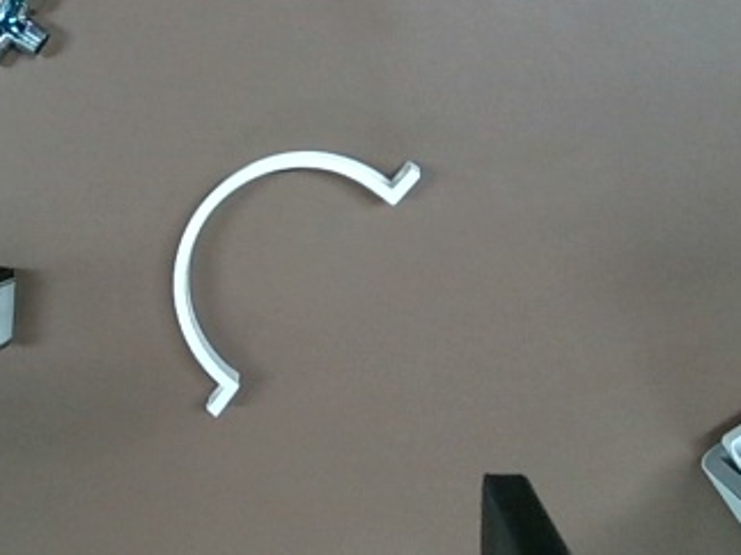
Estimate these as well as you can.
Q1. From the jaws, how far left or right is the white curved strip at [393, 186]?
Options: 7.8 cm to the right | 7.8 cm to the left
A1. 7.8 cm to the right

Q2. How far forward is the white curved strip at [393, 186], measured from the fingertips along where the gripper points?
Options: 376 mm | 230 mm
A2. 376 mm

